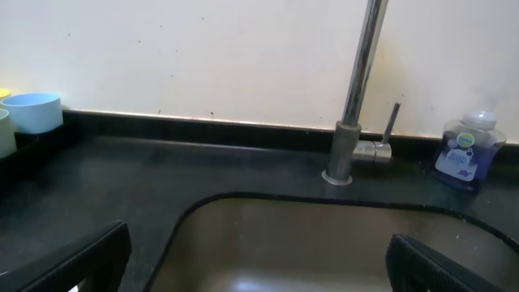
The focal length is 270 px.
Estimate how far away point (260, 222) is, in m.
0.40
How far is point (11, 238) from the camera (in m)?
0.29
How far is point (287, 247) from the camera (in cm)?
40.7
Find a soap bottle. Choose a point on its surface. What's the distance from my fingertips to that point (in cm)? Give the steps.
Where the fingertips would meet: pixel (261, 228), depth: about 9.8 cm
Soap bottle: pixel (473, 141), depth: about 41.3 cm
Ahead = object depth - fingertip depth = 41.3 - 9.8 = 31.5 cm
Right of the fingertips: about 33.5 cm
Down from the fingertips: about -4.2 cm
Straight-line distance = sqrt(ahead^2 + right^2 + down^2) = sqrt(31.5^2 + 33.5^2 + (-4.2)^2) = 46.2 cm
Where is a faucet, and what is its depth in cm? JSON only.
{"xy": [350, 149], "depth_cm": 40.7}
